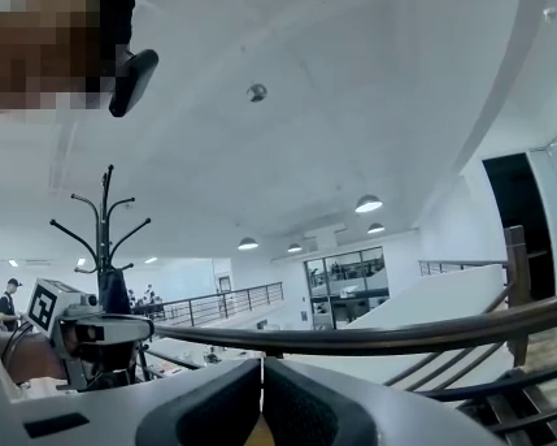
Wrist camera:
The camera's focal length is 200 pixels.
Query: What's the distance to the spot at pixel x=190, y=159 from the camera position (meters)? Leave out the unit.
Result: 3.29
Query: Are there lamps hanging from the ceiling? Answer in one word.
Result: Yes
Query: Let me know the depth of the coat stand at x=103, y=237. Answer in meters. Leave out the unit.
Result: 0.59
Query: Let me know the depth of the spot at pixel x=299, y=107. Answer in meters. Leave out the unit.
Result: 2.81
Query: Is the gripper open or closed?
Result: Closed, or nearly so
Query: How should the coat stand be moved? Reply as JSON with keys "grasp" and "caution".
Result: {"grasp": "hold the central pole and keep it upright", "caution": "avoid pulling on the curved hooks, as it could tip over"}
